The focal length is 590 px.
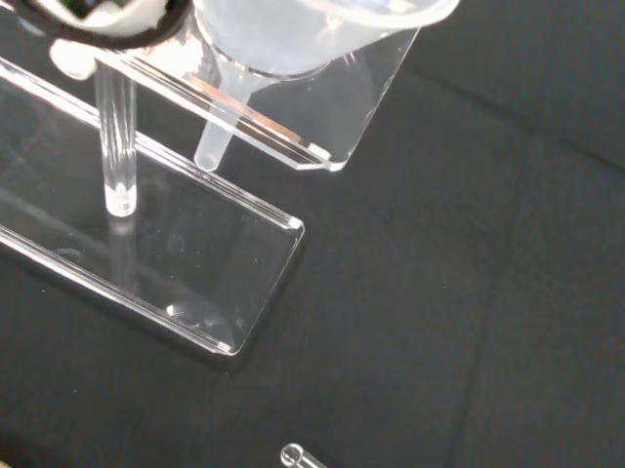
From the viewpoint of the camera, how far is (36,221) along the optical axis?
0.333 m

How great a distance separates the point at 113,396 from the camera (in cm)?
30.7

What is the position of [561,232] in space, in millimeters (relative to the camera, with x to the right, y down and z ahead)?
(179, -2, 438)

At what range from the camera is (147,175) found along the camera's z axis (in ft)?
1.191

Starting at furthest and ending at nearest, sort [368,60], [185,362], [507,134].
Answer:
[507,134] > [185,362] > [368,60]

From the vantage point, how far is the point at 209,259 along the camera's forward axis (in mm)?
351

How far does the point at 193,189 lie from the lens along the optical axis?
0.367 metres

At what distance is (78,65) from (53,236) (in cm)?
15.4

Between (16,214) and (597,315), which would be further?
(597,315)

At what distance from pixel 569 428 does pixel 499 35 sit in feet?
1.056

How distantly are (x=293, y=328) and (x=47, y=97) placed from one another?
20.5 cm

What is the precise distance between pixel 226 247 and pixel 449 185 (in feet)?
0.560

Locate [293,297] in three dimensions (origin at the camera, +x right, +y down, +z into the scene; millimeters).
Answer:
(-13, 38, 357)

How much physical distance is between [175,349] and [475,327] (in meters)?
0.188

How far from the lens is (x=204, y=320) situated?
33.6cm

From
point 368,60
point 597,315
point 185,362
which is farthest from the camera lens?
point 597,315

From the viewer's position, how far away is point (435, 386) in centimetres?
35.9

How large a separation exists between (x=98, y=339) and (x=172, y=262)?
5.8 cm

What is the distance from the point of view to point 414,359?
0.363 m

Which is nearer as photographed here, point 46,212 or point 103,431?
point 103,431

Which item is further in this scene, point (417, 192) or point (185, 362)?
point (417, 192)

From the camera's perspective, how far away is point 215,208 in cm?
36.7

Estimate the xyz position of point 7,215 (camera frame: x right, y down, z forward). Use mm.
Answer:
(-169, -10, 330)
